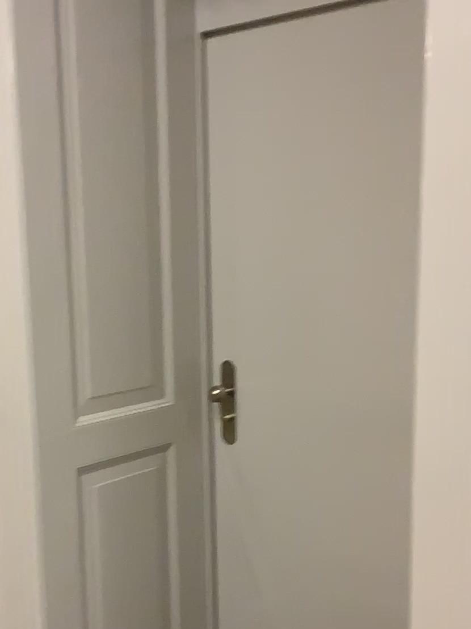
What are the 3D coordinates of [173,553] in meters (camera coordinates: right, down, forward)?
(-0.18, 0.69, 2.56)

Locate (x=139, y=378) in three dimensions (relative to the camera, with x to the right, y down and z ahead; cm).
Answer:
(-26, 18, 245)

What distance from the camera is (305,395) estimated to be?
2.43 metres

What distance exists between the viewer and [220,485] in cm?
265

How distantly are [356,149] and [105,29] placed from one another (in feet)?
2.27

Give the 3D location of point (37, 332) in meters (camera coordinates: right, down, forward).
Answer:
(-0.47, 0.04, 2.13)

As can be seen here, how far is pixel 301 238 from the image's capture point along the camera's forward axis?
2395 millimetres

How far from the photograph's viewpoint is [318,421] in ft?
7.88

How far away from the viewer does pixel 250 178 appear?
8.15 feet

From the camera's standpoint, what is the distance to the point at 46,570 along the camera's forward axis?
2.22m

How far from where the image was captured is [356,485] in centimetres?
234

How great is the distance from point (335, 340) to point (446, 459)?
0.97 meters

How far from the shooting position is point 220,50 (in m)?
2.50

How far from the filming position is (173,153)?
2498 millimetres
